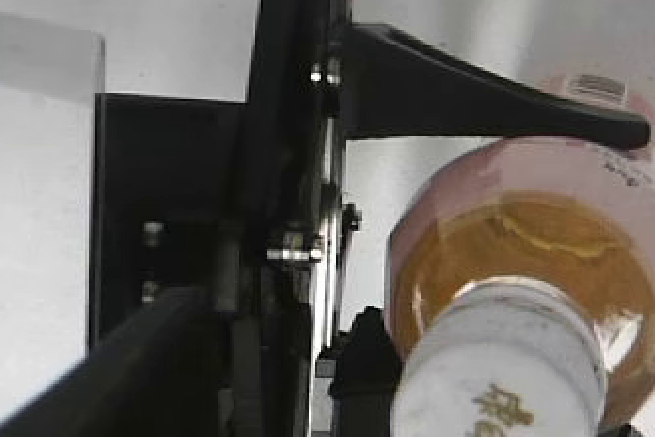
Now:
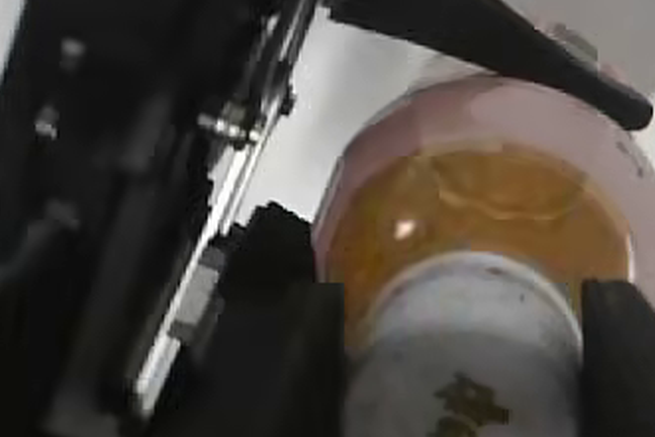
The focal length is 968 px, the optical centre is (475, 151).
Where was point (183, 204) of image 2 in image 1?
[285, 330]
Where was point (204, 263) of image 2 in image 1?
[319, 375]
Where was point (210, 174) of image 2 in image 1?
[304, 299]
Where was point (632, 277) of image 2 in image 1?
[651, 275]
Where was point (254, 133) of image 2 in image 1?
[315, 252]
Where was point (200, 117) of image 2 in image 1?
[268, 252]
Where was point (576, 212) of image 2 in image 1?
[584, 234]
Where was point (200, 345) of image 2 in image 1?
out of view
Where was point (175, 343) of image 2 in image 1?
out of view
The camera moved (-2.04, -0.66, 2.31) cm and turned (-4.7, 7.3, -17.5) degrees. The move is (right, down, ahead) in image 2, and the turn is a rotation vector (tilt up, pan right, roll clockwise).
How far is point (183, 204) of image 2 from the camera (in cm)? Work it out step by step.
Match in image 1: (285, 330)
Lens distortion: small
Without the rotation = (285, 330) rotated by (4.7, -7.3, 17.5) degrees = (122, 169)
Shift in x = 122 - 183 = -61 px
Pixels from centre = 122 - 475 = -353 px
Depth = (focal length * move right - pixels from centre * move ahead) / shift = (968 * (-2.04) - (-353) * 2.31) / (-61) = (-1974.72 - (-815.43)) / (-61) = -1159.29 / (-61) = 19.0 cm
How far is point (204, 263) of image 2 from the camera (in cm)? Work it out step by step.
Match in image 1: (319, 375)
Lens distortion: small
Without the rotation = (319, 375) rotated by (4.7, -7.3, 17.5) degrees = (144, 223)
Shift in x = 144 - 204 = -60 px
Pixels from centre = 144 - 475 = -331 px
Depth = (focal length * move right - pixels from centre * move ahead) / shift = (968 * (-2.04) - (-331) * 2.31) / (-60) = (-1974.72 - (-764.61)) / (-60) = -1210.11 / (-60) = 20.2 cm
